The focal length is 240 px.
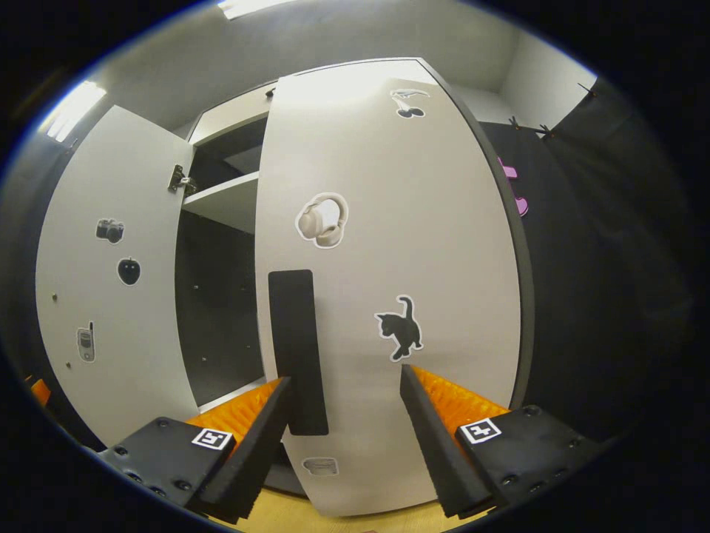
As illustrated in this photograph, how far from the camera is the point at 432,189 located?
22.2 centimetres

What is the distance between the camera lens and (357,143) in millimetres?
235

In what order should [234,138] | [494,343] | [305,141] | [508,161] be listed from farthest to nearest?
[508,161] > [234,138] > [305,141] > [494,343]

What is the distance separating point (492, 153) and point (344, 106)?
202 millimetres

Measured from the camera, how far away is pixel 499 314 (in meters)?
0.197

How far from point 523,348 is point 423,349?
4.55 inches

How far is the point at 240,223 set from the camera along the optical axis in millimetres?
507

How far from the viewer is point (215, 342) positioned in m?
0.419

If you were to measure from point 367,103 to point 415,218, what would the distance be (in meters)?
0.203

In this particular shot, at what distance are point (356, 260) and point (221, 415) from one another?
0.571 feet

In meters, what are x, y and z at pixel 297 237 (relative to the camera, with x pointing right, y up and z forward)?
(-0.055, 0.031, 0.220)

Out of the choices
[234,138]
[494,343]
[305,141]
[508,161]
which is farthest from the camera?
[508,161]

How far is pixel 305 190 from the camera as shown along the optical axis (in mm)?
228

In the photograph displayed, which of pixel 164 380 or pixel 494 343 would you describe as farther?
pixel 164 380

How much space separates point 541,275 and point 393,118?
0.751 meters

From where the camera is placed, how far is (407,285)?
0.685ft

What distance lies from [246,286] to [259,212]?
1.334 ft

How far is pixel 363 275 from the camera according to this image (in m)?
0.212

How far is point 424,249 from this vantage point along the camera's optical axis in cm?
21.3

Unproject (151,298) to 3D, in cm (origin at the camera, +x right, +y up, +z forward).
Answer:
(-32.1, -5.6, 27.0)

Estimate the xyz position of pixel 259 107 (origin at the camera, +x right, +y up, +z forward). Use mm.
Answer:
(-174, 347, 328)

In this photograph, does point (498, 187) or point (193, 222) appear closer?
point (498, 187)
